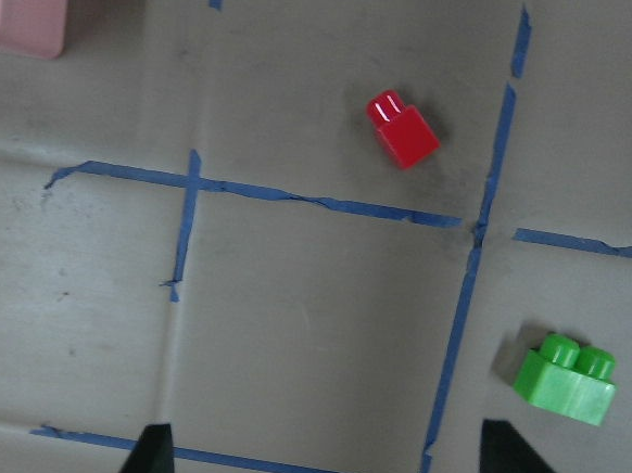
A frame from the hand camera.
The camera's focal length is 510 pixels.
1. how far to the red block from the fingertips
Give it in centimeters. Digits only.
27
